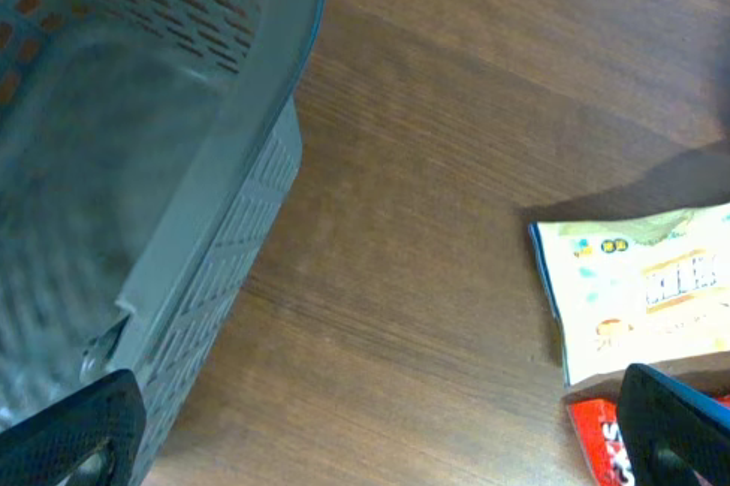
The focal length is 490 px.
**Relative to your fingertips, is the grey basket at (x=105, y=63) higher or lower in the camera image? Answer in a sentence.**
The grey basket at (x=105, y=63) is higher in the camera image.

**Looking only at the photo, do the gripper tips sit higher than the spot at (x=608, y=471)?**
Yes.

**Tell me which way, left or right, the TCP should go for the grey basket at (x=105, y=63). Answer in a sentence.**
Aligning the TCP with the grey basket at (x=105, y=63) requires a shift to the left.

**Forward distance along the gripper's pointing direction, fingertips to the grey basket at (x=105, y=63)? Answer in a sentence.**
Ignoring sideways offset, the grey basket at (x=105, y=63) is ahead of the fingertips along the gripper's axis by 349 mm.

